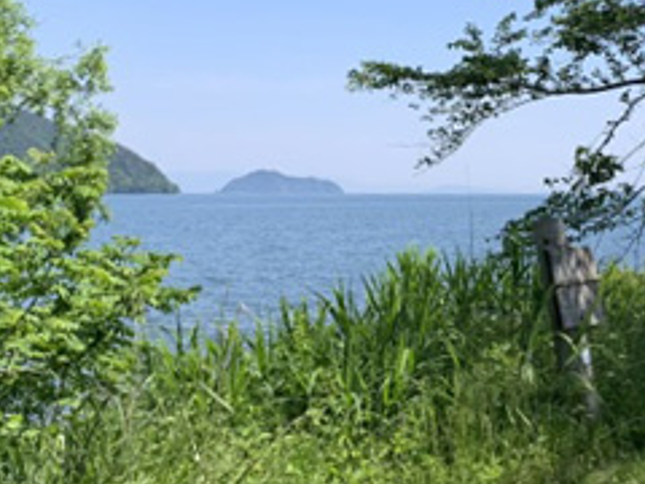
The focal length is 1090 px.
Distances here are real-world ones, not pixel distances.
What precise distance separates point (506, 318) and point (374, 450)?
1899mm

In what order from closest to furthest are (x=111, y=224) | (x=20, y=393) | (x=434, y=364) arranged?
(x=20, y=393), (x=434, y=364), (x=111, y=224)

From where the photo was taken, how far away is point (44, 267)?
6.68 meters

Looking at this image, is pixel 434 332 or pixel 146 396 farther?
pixel 434 332

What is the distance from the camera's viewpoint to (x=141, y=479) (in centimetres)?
502

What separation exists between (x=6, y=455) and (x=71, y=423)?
1.12 feet

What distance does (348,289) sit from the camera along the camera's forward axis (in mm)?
7941

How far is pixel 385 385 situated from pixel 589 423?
135cm

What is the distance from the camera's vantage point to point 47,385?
6248mm

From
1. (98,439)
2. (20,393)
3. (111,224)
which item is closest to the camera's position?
(98,439)

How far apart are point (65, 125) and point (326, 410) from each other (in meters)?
16.4

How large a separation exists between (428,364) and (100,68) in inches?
643

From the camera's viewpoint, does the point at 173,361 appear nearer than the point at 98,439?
No

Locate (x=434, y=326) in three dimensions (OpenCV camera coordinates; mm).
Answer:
(800, 602, 7767)

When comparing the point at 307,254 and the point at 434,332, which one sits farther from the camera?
the point at 307,254

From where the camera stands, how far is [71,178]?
7989 mm

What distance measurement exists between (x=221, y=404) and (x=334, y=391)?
85cm

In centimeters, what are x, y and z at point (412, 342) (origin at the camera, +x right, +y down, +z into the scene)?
(63, 69, 753)

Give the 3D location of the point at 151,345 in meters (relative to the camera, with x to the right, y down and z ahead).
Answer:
(-1.01, 0.62, 6.82)

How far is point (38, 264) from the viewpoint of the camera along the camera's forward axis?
661 cm

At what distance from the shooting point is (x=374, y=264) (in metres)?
9.52

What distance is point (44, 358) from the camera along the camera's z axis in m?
6.28

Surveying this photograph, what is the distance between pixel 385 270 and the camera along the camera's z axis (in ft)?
26.9
